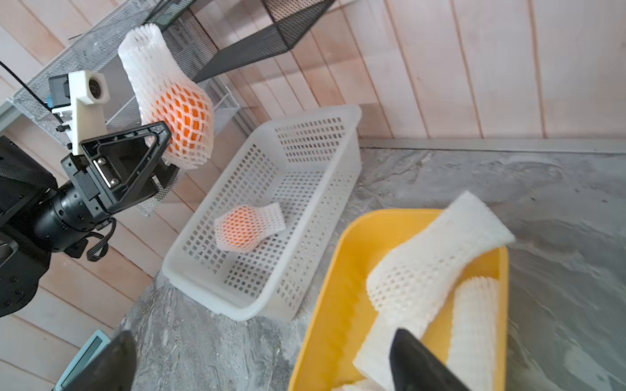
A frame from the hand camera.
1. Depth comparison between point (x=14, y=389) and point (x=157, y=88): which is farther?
point (x=14, y=389)
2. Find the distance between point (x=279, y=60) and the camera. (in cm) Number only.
60.5
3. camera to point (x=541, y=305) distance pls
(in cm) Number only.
31.4
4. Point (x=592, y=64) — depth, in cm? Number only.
36.3
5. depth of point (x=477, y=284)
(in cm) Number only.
29.9
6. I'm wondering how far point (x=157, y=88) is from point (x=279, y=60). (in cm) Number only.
41.1
